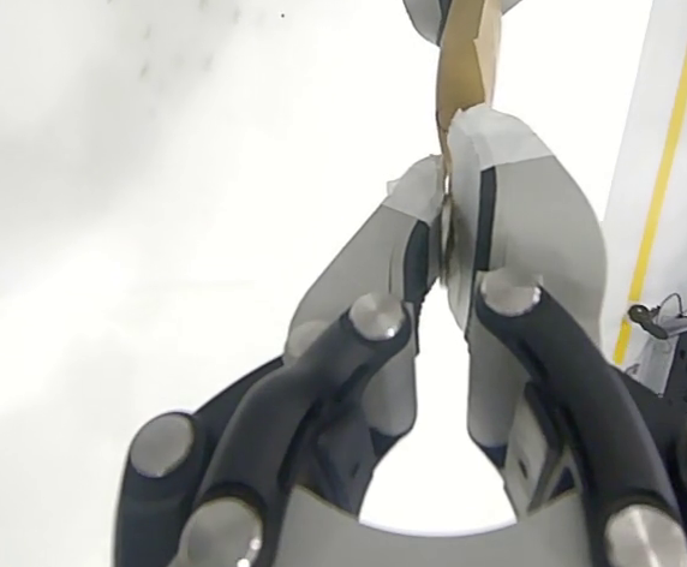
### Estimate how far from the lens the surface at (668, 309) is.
The surface at (668, 309) lies at roughly 2.394 meters from the camera.

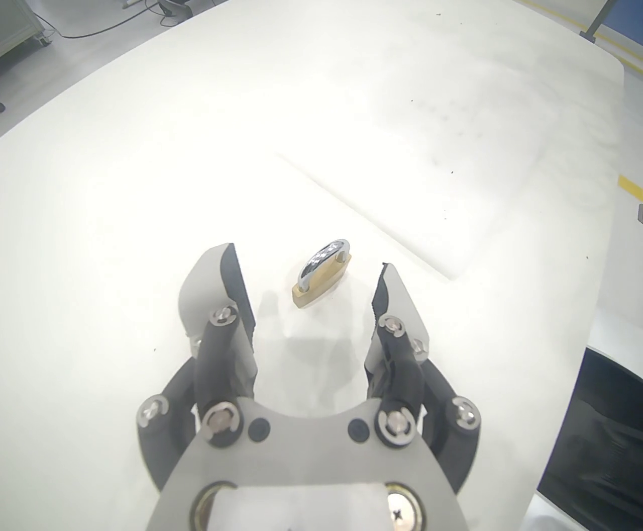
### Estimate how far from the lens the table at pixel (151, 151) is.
The table at pixel (151, 151) lies at roughly 0.230 meters from the camera.

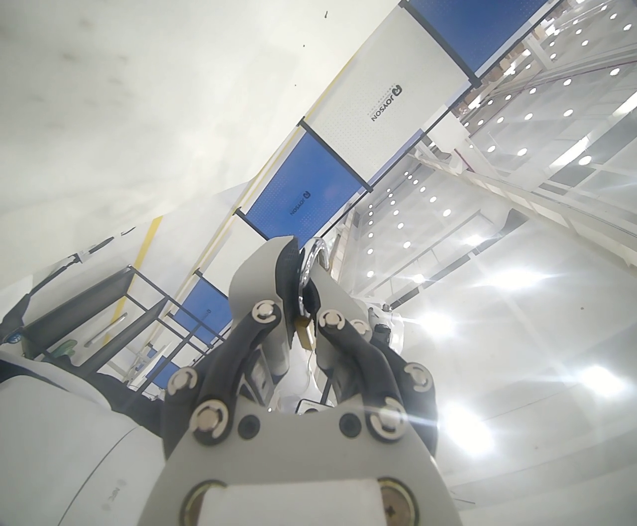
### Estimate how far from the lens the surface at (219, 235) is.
The surface at (219, 235) lies at roughly 3.927 meters from the camera.

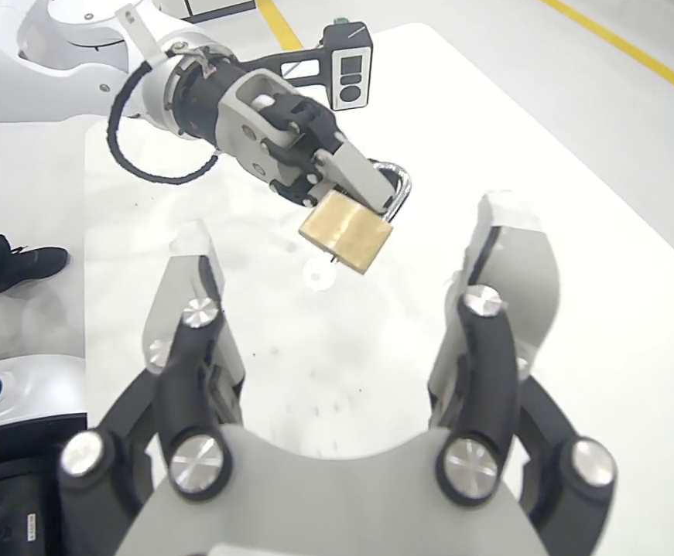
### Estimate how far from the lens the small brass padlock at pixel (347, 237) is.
The small brass padlock at pixel (347, 237) lies at roughly 0.217 meters from the camera.

